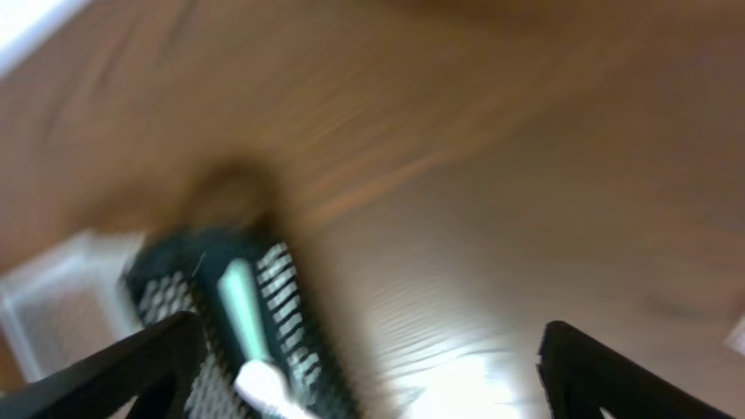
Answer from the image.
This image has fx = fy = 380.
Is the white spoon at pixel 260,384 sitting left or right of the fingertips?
left
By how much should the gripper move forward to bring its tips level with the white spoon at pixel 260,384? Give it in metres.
0.204
